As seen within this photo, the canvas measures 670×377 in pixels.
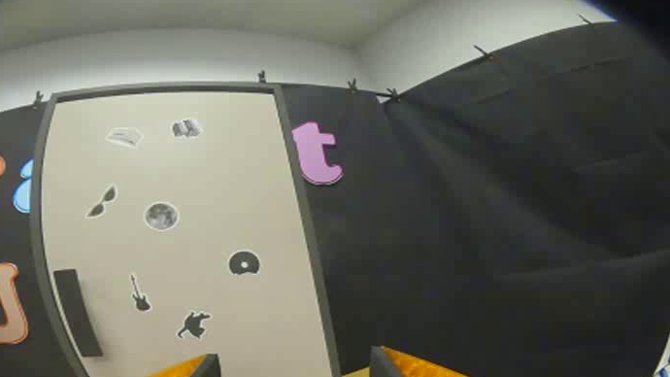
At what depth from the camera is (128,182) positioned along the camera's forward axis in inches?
14.09

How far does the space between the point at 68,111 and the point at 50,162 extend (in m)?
0.098

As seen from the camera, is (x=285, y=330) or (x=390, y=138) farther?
(x=390, y=138)

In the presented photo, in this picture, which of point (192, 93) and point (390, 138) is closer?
point (192, 93)

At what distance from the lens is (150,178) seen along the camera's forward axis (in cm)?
37.7

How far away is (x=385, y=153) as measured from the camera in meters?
1.452

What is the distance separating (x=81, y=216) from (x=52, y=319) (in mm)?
159

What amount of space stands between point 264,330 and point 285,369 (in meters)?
0.082

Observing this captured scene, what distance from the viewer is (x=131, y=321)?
0.997 ft

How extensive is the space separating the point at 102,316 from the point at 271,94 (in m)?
0.473

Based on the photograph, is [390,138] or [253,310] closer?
[253,310]

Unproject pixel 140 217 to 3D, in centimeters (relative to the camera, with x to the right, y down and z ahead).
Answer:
(-24.8, 3.3, 35.3)

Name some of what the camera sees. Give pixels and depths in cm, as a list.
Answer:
- dark bar handle (78, 311): 25.4 cm
- cabinet door (186, 266): 36.7 cm

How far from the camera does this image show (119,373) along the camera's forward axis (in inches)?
10.50

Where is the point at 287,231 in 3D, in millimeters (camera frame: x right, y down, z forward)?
(-69, 72, 459)

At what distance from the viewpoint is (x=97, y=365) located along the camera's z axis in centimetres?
25.3

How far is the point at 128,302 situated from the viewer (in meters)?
0.310

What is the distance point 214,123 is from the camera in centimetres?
45.4
